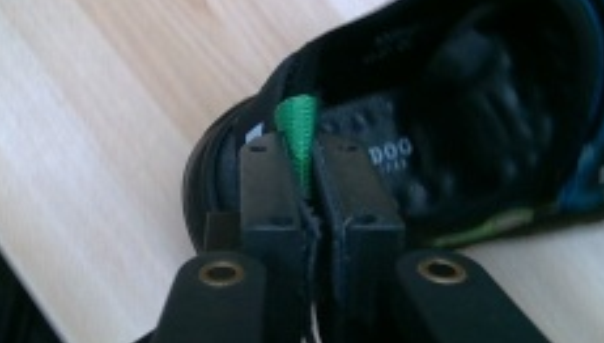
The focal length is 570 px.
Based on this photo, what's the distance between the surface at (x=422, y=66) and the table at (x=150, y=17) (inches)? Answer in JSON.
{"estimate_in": 4.6}
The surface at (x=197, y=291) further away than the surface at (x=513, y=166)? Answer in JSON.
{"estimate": false}
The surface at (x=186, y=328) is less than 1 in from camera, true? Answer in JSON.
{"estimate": false}
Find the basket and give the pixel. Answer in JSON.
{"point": null}
